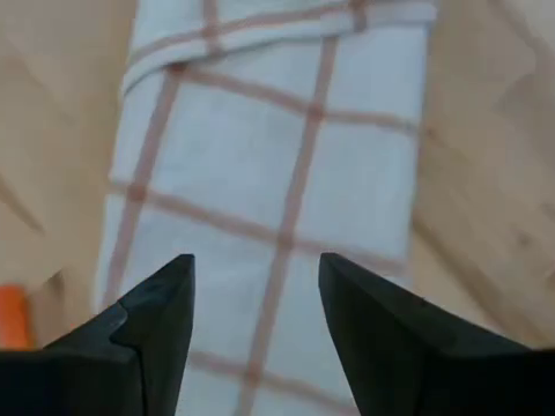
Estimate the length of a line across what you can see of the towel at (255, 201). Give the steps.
Actual size ≈ 13.4 cm
Edge pixels: (110, 184), (408, 219)
Size in pixels = sqrt((408 - 110)^2 + (219 - 184)^2) = 300 px
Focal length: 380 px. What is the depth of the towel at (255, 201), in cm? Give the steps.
Depth = focal length * actual size / size in pixels = 380 * 13.4 / 300 = 17.0 cm
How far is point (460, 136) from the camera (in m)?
0.199
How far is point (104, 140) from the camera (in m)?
0.192
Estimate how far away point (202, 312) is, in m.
0.165
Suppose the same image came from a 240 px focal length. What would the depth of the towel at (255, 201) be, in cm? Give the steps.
Depth = focal length * actual size / size in pixels = 240 * 13.4 / 300 = 10.7 cm
